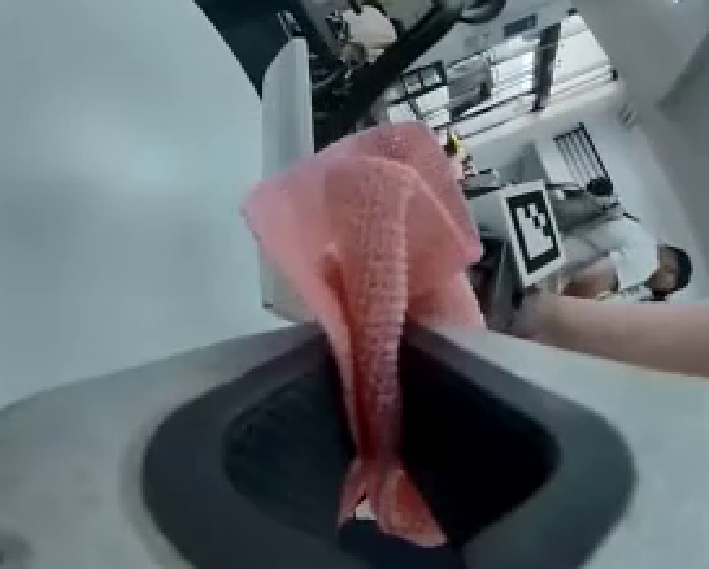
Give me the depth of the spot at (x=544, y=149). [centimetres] 422.4 centimetres
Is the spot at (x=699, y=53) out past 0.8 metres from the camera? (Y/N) Y
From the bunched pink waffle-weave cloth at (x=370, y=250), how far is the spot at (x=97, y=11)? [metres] 0.271 metres
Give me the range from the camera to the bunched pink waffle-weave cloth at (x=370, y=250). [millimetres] 100 millimetres
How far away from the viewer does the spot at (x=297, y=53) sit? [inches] 7.6 inches
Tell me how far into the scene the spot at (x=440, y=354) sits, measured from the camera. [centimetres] 9.4 centimetres
